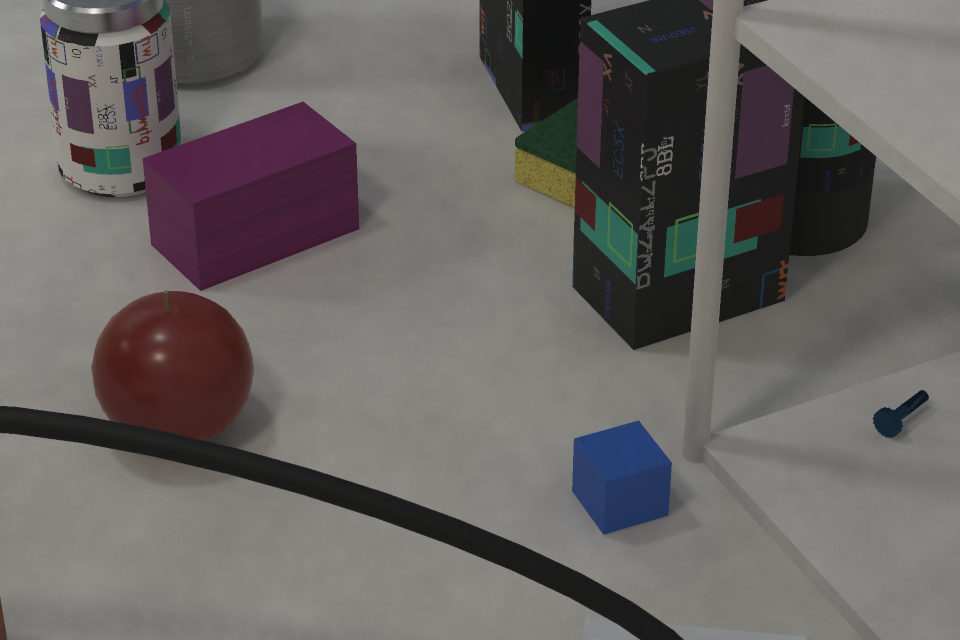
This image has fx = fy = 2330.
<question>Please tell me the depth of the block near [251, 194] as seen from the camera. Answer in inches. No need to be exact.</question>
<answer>48 inches</answer>
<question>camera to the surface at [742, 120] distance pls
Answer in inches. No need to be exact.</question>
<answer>44 inches</answer>
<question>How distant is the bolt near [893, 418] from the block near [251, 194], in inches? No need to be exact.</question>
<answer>14 inches</answer>
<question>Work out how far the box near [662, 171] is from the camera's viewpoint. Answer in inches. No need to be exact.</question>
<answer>44 inches</answer>
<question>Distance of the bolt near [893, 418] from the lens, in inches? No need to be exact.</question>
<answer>43 inches</answer>
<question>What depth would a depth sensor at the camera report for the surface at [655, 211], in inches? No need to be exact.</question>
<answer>45 inches</answer>
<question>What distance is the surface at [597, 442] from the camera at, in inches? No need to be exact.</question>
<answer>42 inches</answer>
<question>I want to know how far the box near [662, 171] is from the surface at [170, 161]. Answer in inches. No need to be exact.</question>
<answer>11 inches</answer>
